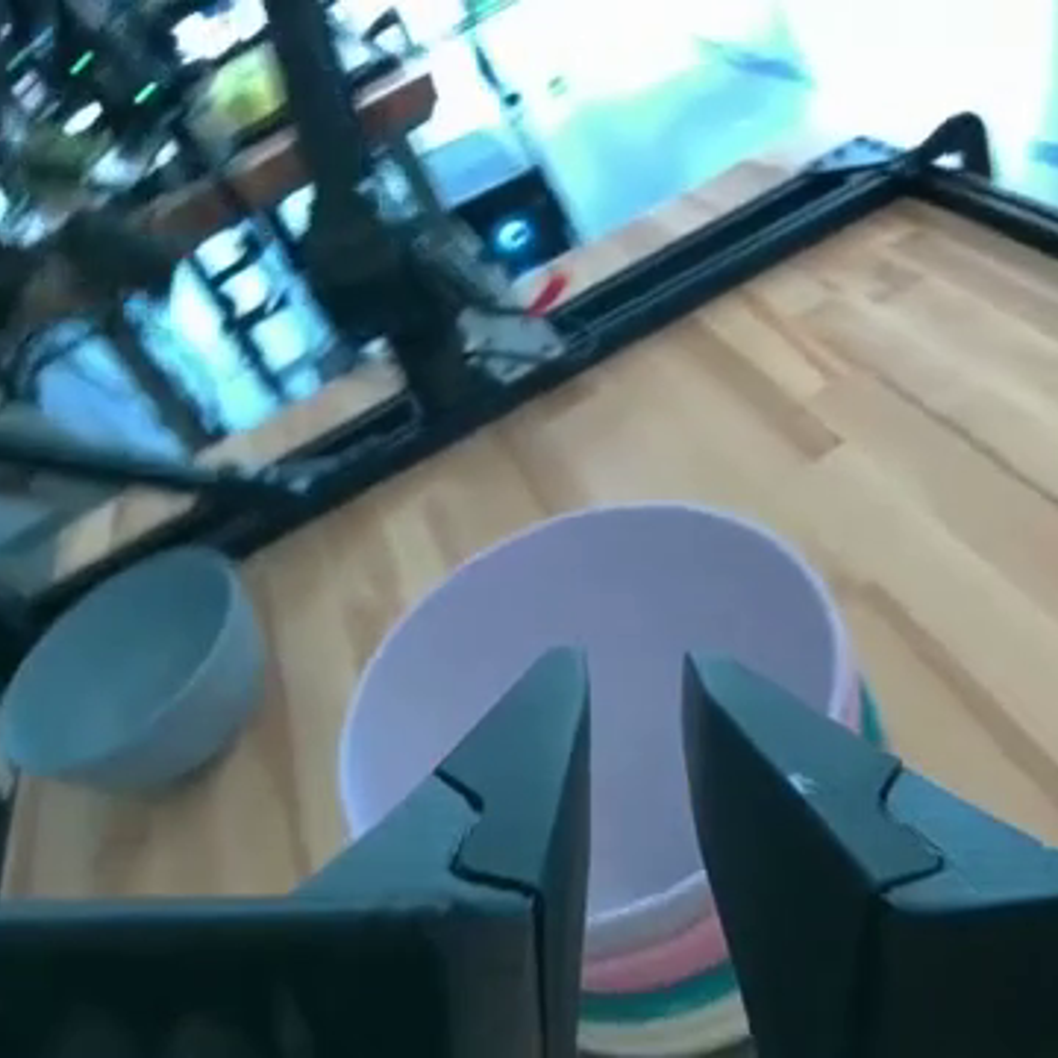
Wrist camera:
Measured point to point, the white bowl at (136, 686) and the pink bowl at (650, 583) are 404 mm apart.
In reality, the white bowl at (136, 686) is 144 mm wide.
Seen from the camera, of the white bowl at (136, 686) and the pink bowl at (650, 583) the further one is the white bowl.
